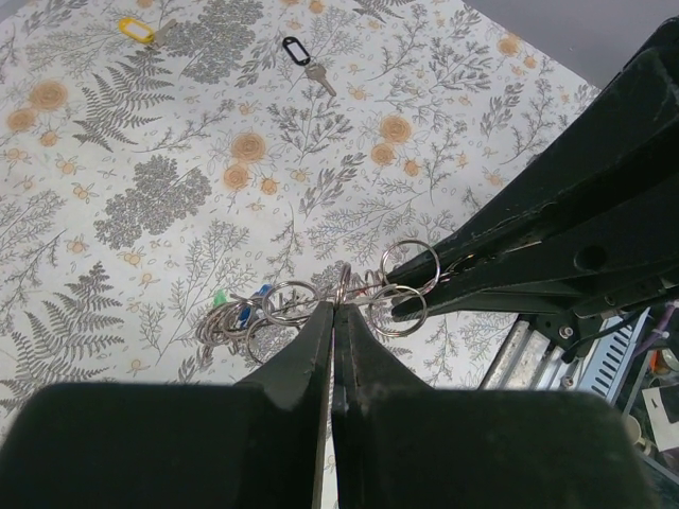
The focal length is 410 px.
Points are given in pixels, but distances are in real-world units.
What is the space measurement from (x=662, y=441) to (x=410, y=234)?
1.16 meters

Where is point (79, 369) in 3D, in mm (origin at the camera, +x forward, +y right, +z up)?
(398, -257, -107)

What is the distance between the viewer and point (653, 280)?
5.42 inches

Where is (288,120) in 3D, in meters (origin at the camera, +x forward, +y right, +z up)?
(0.501, -0.066, 0.170)

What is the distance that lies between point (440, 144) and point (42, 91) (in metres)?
0.48

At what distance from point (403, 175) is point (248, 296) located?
0.760ft

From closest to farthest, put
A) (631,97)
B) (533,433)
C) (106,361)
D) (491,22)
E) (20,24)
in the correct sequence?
(533,433) < (631,97) < (106,361) < (20,24) < (491,22)

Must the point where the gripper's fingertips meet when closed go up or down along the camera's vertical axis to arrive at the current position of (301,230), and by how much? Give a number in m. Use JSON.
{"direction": "up", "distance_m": 0.051}

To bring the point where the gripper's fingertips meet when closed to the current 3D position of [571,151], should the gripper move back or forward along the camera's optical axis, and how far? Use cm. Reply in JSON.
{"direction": "back", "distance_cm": 2.2}

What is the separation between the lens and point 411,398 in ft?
0.11

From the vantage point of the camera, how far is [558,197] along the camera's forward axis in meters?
0.13

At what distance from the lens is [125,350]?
408 mm

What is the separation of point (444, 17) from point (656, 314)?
479mm

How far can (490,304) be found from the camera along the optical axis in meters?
0.18

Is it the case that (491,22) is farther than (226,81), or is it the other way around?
(491,22)

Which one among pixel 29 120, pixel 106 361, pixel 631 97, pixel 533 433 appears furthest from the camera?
pixel 29 120

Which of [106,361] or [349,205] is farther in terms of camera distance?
[349,205]

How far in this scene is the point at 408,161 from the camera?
50.6cm

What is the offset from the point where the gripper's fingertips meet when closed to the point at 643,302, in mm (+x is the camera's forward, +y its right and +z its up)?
(5, 118, 2)

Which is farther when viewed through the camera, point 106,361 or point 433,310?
point 106,361

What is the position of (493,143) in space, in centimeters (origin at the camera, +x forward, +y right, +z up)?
(52.9, 19.5, 15.0)

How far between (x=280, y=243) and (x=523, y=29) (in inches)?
19.11

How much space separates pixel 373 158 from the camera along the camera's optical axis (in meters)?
0.50

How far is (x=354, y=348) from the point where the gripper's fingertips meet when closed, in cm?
5.2

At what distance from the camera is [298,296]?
0.44 metres

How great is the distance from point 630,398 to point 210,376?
3.947 feet

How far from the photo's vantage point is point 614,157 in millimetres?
116
